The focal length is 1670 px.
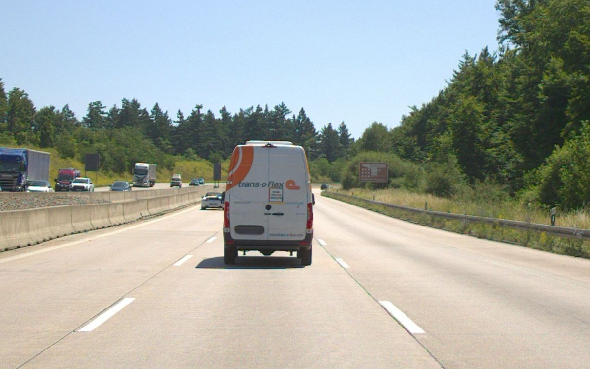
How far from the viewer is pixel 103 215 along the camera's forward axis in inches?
2597

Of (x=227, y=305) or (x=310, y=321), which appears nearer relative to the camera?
(x=310, y=321)

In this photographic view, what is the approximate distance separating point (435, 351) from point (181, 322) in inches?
167

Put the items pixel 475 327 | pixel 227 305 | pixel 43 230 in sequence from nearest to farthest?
pixel 475 327 → pixel 227 305 → pixel 43 230

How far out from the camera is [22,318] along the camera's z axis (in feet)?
66.7

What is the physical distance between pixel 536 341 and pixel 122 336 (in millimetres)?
4410

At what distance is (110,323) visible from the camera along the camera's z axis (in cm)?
1966

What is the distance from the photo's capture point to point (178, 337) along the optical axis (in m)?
17.9

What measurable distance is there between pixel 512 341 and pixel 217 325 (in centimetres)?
372

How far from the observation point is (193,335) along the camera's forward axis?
59.1 ft

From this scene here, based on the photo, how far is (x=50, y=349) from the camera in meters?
16.3

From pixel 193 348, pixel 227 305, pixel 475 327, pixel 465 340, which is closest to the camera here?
pixel 193 348

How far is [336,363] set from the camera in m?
15.2

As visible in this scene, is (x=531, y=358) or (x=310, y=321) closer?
(x=531, y=358)

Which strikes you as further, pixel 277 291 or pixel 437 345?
pixel 277 291

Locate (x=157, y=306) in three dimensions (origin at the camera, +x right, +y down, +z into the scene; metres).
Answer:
(-1.85, 1.64, 22.61)

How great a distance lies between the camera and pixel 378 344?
17146 mm

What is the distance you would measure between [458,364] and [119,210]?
2221 inches

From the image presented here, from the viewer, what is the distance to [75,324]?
19.4 m

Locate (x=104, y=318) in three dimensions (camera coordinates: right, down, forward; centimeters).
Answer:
(-229, 161, 2011)

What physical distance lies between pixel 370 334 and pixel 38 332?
3.65 meters

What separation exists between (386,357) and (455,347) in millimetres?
1417

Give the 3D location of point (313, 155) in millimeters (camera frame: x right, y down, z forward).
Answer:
(372, -594, 34618)
